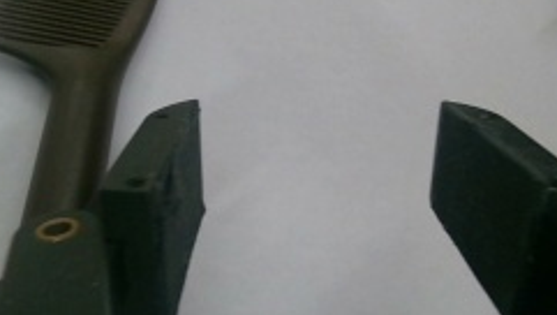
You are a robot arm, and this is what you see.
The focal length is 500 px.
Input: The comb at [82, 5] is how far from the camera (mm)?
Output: 167 mm
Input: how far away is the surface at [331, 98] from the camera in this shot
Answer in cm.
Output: 20.4 cm
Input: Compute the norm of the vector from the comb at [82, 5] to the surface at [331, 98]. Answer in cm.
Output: 10.0 cm
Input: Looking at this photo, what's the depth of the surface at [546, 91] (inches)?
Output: 10.8 in
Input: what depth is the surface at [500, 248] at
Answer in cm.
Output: 8.3 cm
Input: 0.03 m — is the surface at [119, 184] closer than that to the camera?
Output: nope
